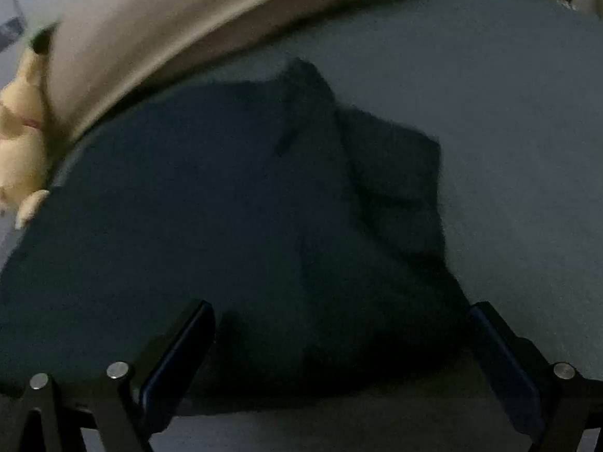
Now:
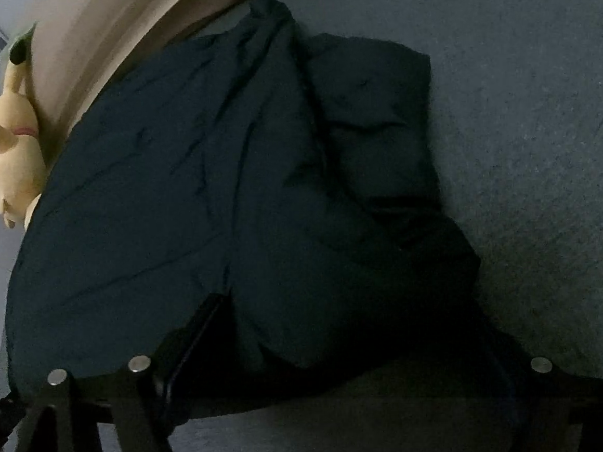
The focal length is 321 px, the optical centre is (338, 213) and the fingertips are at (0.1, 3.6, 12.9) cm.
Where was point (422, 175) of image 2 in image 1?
[433, 240]
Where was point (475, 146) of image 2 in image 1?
[472, 224]
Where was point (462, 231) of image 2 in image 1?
[459, 284]
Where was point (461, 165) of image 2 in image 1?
[460, 238]
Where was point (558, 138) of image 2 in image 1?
[537, 224]
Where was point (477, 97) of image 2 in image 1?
[478, 184]
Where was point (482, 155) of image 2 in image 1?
[477, 231]
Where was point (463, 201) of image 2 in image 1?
[461, 267]
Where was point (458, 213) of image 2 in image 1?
[457, 271]
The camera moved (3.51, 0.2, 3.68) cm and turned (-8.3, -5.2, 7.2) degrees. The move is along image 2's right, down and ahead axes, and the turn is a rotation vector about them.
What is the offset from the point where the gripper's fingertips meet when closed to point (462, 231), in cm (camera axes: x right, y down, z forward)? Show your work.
Same point in image 1: (459, 284)
Lens distortion: too large to triangulate
Depth ≈ 13.4 cm
Right of the camera ≈ 5.5 cm
Down from the camera ≈ 0.8 cm
From the fingertips = (right, down, depth) - fingertips = (5.5, 0.8, 13.4) - (0.1, 3.6, 12.9) = (5.4, -2.8, 0.5) cm
Between the fingers? no
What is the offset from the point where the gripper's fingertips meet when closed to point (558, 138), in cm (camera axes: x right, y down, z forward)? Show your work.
Same point in image 1: (537, 224)
Lens distortion: too large to triangulate
Depth ≈ 13.5 cm
Right of the camera ≈ 11.4 cm
Down from the camera ≈ -3.9 cm
From the fingertips = (right, down, depth) - fingertips = (11.4, -3.9, 13.5) - (0.1, 3.6, 12.9) = (11.3, -7.5, 0.6) cm
Between the fingers? no
